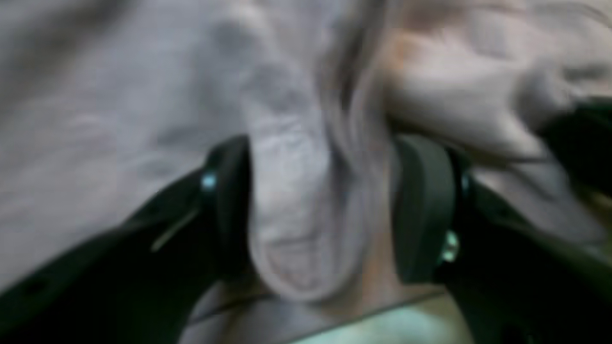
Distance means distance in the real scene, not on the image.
> Q: distance between the point at (486, 304) and the point at (210, 192)? A rough figure will do.
69mm.
> Depth estimate for the point at (128, 315), please. A rough figure will do.
67mm.
> camera to the point at (426, 245) distance pls
A rough figure will do.
85mm.
> How far does the point at (210, 192) lie from the point of view of this shot? A rough figure will do.
85mm.
> Depth reading at the point at (514, 307)? A rough figure will do.
67mm.
> Compute the depth of the point at (486, 304) in camera coordinates. A rough figure will do.
76mm.
> Please report the distance between the lens and the point at (163, 220). A rough figure will do.
77mm.
> what is distance of the point at (132, 229) to the camera
A rough figure will do.
72mm.
